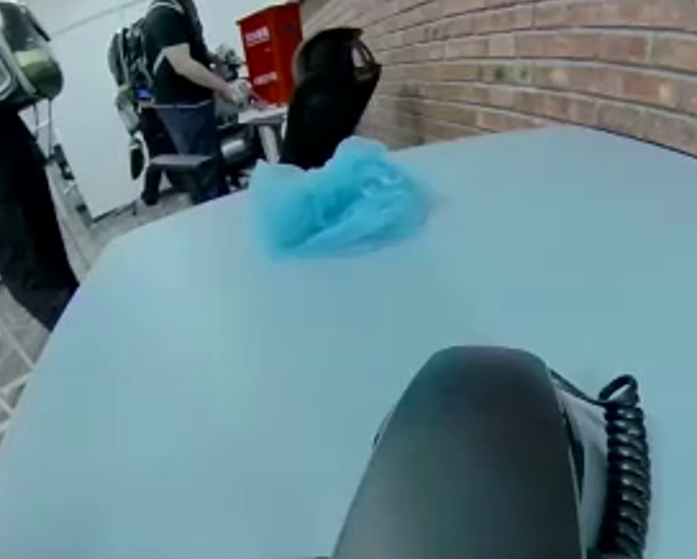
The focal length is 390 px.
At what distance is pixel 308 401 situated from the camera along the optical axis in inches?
7.14

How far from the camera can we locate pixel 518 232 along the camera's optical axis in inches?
11.31

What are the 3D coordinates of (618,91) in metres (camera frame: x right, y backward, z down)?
(0.416, -0.533, -0.339)

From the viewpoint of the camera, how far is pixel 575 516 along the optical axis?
2.77 inches

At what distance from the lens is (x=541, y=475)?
0.078 metres

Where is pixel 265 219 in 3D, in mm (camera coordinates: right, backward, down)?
(-70, -343, -51)

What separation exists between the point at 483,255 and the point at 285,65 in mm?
2214

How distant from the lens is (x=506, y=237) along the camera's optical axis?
285 millimetres

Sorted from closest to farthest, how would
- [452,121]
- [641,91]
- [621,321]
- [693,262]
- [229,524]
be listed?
[229,524]
[621,321]
[693,262]
[641,91]
[452,121]

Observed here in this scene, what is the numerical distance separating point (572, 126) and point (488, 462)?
742 millimetres

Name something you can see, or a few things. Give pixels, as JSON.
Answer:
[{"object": "coiled cord", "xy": [621, 457]}]

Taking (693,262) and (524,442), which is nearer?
(524,442)

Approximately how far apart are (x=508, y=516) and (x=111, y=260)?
522mm

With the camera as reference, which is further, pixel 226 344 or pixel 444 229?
pixel 444 229

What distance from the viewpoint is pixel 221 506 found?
14.2 centimetres

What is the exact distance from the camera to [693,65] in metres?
0.389

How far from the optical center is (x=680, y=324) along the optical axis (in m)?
0.158

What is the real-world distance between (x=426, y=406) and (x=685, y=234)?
29.2cm
